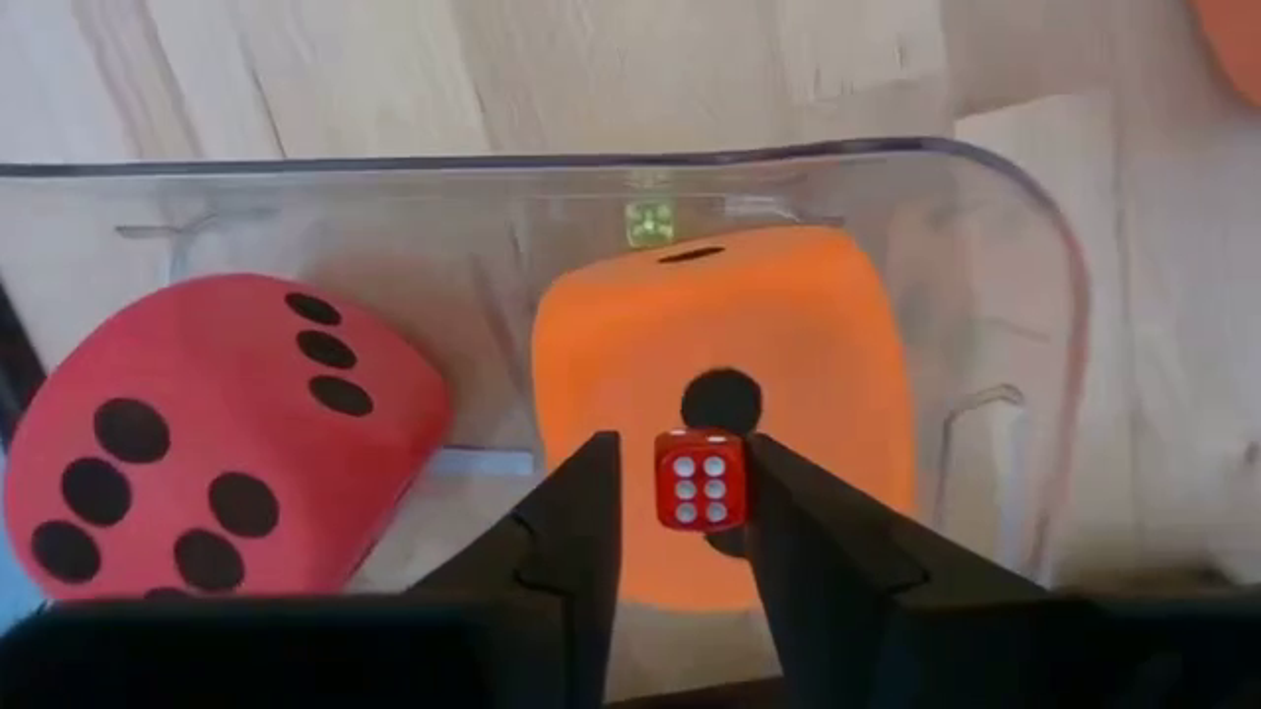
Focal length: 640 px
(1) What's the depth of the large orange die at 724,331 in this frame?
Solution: 13.6 centimeters
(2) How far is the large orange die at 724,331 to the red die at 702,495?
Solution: 4.8 centimeters
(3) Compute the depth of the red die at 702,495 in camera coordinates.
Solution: 9.6 centimeters
